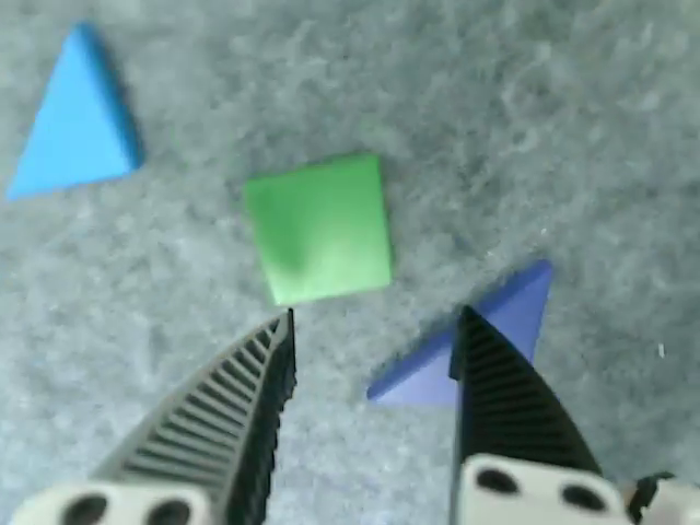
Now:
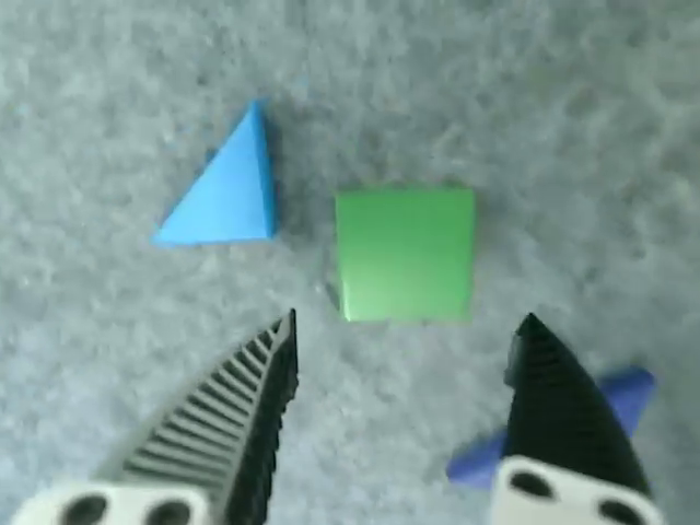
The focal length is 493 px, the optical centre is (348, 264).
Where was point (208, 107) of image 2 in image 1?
[41, 39]
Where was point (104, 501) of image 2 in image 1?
on the gripper
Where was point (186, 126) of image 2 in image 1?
[23, 64]
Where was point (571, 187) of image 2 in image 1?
[435, 78]
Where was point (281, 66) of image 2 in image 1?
out of view
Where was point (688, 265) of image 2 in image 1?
[570, 145]
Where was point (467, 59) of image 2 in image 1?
out of view
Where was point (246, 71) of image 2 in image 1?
out of view
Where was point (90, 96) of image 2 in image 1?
out of view
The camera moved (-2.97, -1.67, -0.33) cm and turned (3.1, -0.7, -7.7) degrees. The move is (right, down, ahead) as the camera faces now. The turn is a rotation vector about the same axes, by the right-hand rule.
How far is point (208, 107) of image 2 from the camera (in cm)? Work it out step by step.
Same point in image 1: (41, 39)
Lens distortion: small
Without the rotation = (41, 39) rotated by (-3.1, 0.7, 7.7) degrees = (87, 35)
Shift in x = 87 − 208 = -121 px
Pixels from centre = 87 − 348 = -261 px
Depth = (focal length × move right − pixels from centre × move ahead) ÷ shift = (493 × (-2.97) − (-261) × (-0.33)) ÷ (-121) = (-1464.21 − 86.13) ÷ (-121) = -1550.34 ÷ (-121) = 12.8 cm
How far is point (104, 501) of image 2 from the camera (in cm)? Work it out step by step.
Same point in image 1: it moves with the camera, so can't triangulate
Depth by eye ≈ 7.1 cm
